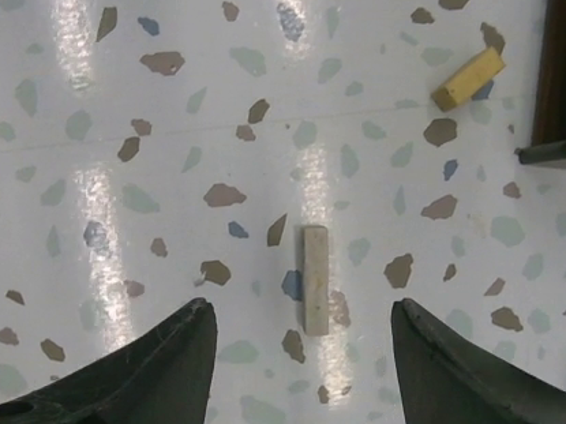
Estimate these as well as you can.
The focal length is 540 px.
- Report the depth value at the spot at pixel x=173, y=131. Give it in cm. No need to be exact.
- approximately 27 cm
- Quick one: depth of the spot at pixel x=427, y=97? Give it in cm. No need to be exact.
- approximately 29 cm
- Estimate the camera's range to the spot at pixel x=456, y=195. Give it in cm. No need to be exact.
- approximately 29 cm
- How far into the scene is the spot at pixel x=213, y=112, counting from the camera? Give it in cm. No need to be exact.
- approximately 28 cm
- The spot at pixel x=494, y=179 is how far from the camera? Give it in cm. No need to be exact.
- approximately 29 cm
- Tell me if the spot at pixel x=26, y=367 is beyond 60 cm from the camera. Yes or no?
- no
